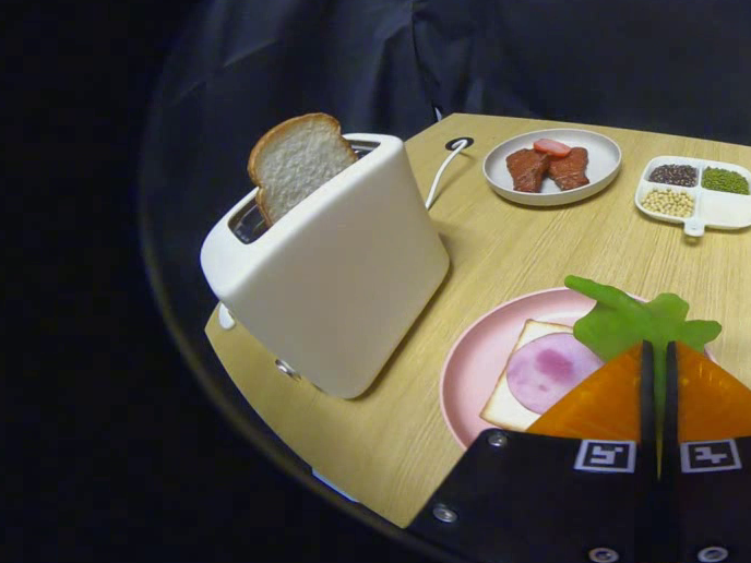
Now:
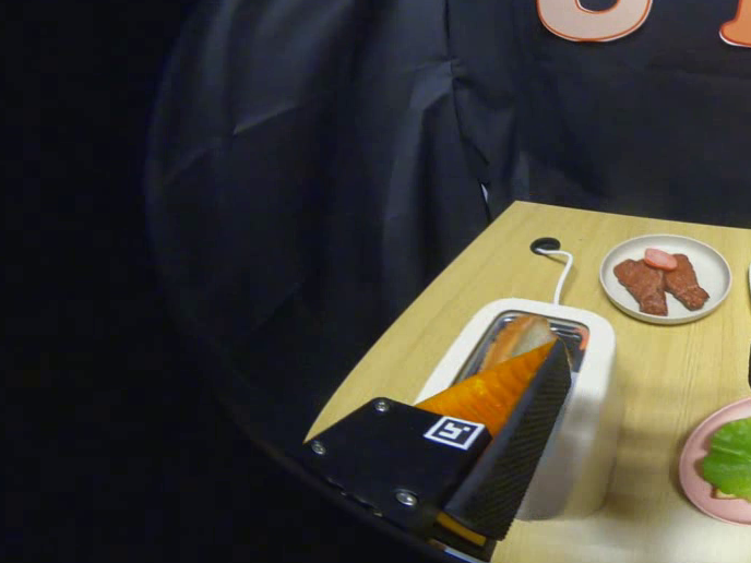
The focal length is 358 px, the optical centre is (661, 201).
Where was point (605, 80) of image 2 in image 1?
[541, 1]
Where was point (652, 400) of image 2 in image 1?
[480, 281]
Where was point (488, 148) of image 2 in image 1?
[440, 72]
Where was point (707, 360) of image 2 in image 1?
[560, 247]
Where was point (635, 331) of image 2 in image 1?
[500, 211]
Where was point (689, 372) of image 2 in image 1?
[534, 256]
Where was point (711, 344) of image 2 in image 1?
[573, 231]
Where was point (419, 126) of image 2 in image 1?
[380, 55]
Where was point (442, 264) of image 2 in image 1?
hidden
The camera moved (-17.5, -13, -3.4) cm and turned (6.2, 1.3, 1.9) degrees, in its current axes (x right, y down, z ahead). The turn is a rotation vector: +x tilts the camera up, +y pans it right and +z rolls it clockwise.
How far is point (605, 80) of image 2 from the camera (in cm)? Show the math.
Same point in image 1: (541, 1)
Lens distortion: too large to triangulate
Depth ≈ 71.8 cm
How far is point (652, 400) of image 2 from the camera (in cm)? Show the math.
Same point in image 1: (480, 281)
Lens distortion: too large to triangulate
Depth ≈ 34.2 cm
